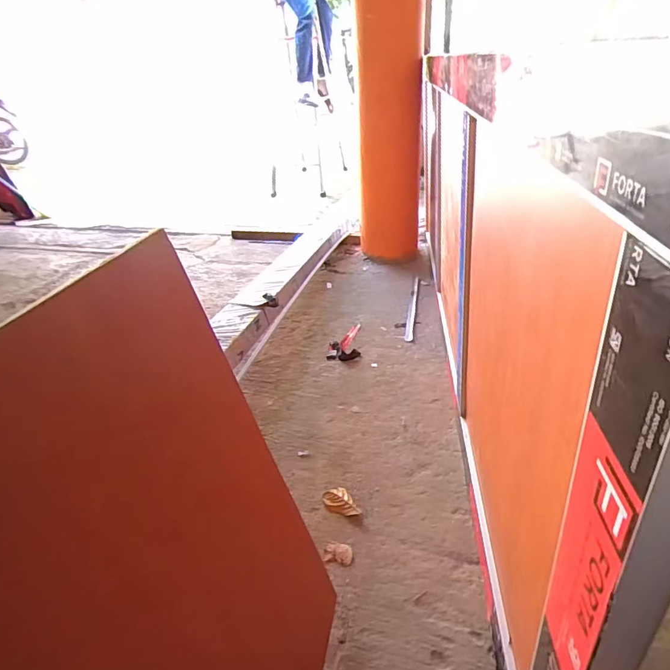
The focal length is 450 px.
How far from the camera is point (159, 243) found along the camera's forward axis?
0.45m

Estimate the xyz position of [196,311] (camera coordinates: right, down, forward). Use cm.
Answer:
(-15.0, -2.5, 49.3)

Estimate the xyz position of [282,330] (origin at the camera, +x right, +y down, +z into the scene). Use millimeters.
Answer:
(-172, -13, 1485)

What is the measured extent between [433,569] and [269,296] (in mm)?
878

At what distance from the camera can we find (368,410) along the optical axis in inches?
46.05

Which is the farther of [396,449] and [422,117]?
[422,117]

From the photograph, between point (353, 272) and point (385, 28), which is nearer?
point (385, 28)

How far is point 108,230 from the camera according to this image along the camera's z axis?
8.360 ft

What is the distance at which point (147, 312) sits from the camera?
1.431 ft

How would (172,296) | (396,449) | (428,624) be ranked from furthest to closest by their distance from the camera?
(396,449) > (428,624) > (172,296)

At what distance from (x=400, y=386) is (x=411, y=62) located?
119.1 cm

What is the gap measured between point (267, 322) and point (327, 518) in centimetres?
61.5

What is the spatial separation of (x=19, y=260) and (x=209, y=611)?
86.74 inches

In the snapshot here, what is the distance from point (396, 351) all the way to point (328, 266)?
689 mm

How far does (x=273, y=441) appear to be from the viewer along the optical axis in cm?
108.1

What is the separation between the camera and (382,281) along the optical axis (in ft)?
5.91

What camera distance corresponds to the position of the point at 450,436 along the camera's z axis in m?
1.07

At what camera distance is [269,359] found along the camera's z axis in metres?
1.35

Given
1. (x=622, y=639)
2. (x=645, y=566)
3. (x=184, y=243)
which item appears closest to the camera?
(x=645, y=566)

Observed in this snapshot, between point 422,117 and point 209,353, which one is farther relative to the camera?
point 422,117

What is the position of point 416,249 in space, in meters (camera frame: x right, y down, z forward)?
(0.357, -0.372, 1.972)

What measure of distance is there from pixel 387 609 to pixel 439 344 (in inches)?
32.30

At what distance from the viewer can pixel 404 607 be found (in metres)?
0.75
